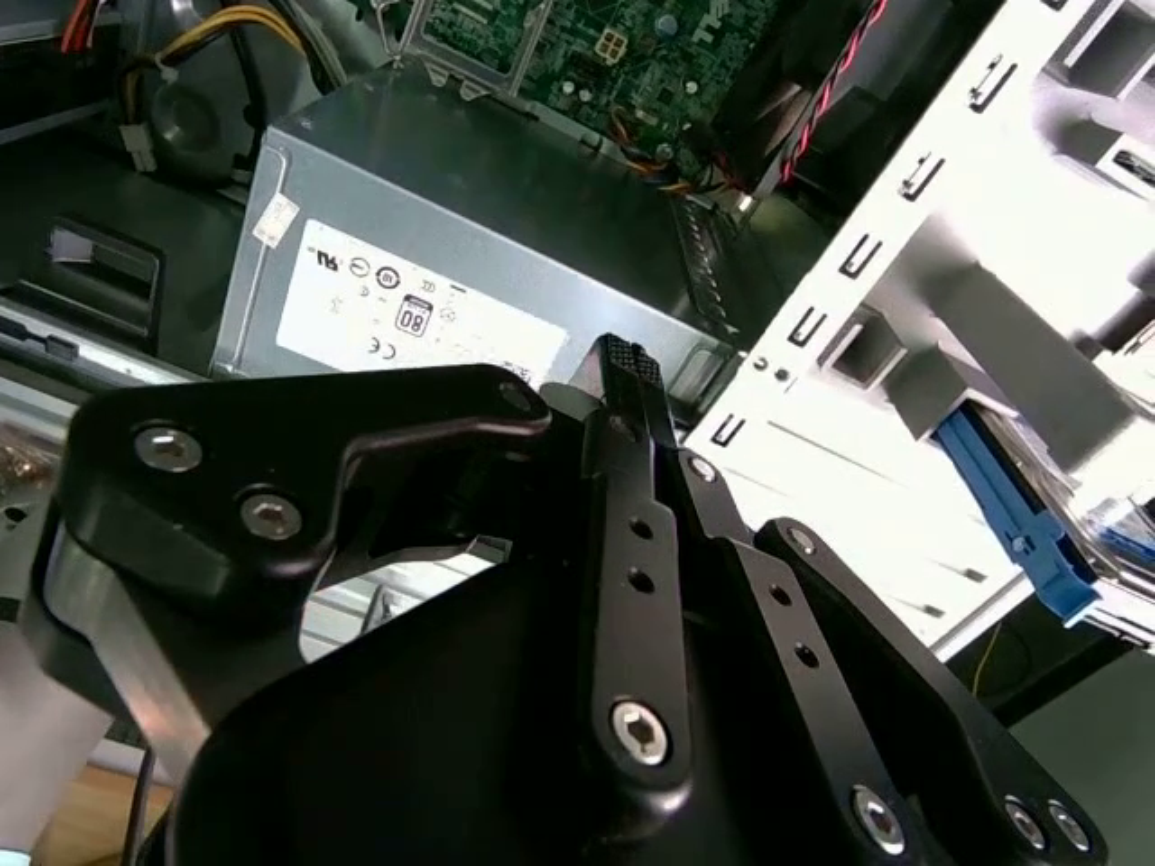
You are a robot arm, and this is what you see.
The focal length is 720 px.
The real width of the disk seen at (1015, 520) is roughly 2.2 cm.
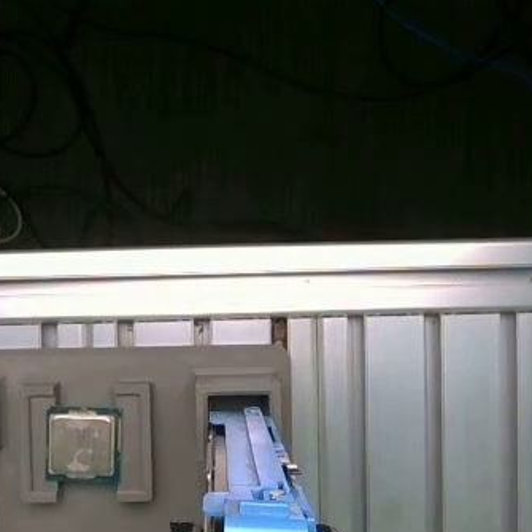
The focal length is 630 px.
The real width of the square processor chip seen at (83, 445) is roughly 3.5 cm.
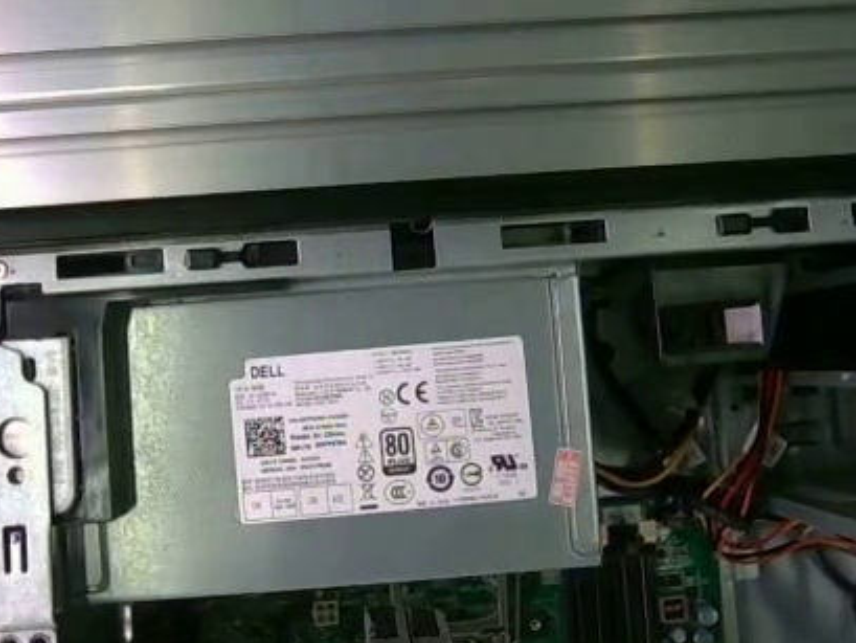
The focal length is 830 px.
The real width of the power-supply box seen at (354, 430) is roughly 7.6 cm.
